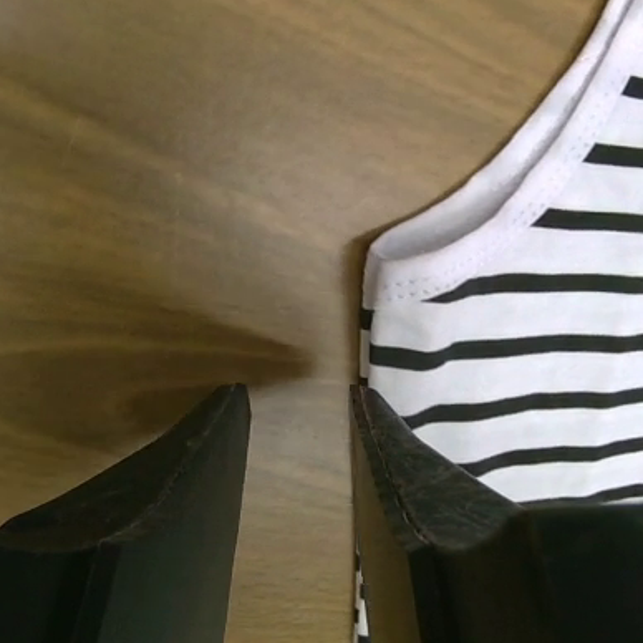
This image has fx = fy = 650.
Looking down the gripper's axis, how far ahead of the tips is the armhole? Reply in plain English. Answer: Along the gripper's pointing direction, the armhole lies ahead of the fingertips by 3.3 centimetres.
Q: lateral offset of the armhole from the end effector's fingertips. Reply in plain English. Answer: Laterally, the armhole lies away from the gripper tips by 3.2 centimetres to the right.
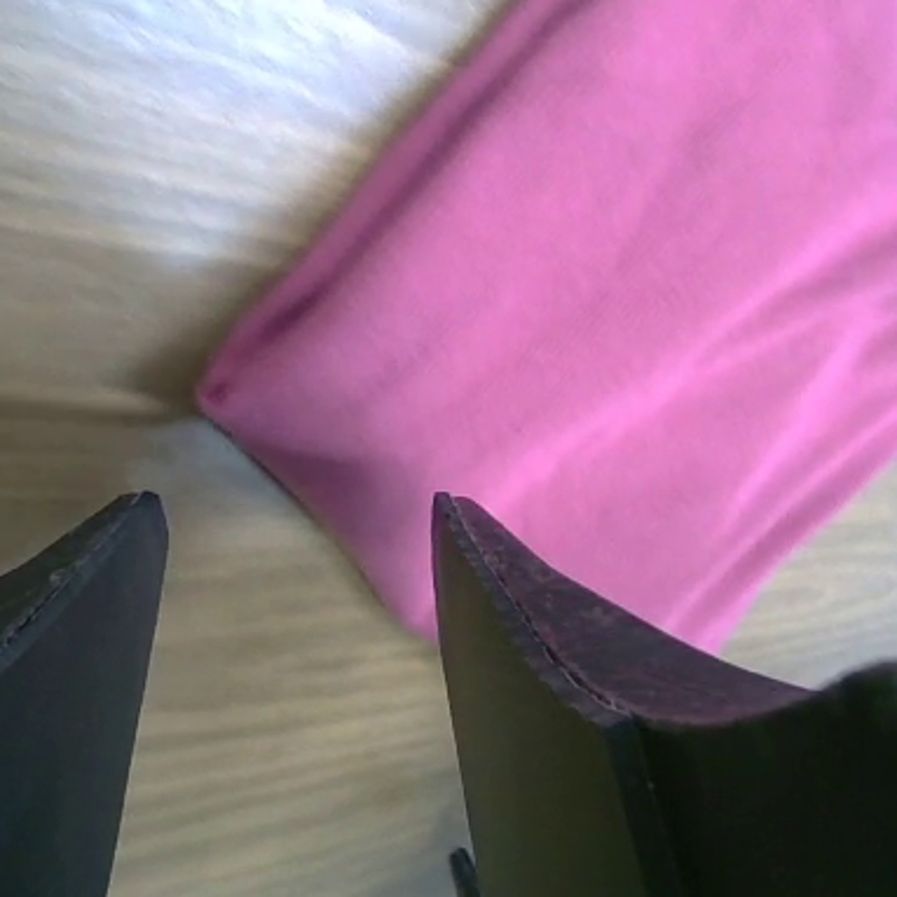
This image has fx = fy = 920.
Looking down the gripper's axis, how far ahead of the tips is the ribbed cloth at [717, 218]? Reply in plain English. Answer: Along the gripper's pointing direction, the ribbed cloth lies ahead of the fingertips by 7.1 centimetres.
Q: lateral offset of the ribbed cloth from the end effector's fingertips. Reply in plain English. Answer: Laterally, the ribbed cloth lies away from the gripper tips by 8.7 centimetres to the right.
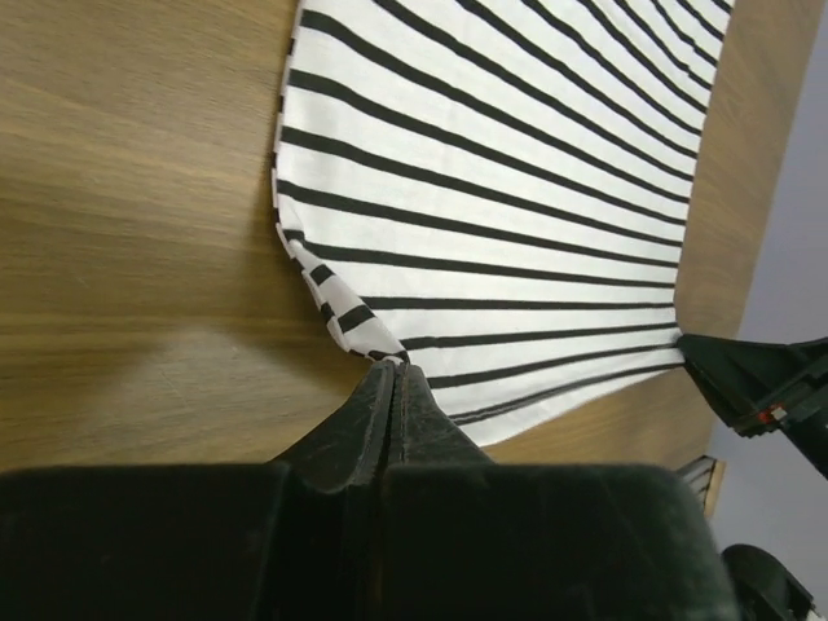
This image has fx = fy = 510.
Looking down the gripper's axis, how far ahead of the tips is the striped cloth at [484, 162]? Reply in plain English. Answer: Along the gripper's pointing direction, the striped cloth lies ahead of the fingertips by 13.1 centimetres.
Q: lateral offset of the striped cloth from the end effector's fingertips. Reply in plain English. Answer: Laterally, the striped cloth lies away from the gripper tips by 3.9 centimetres to the right.
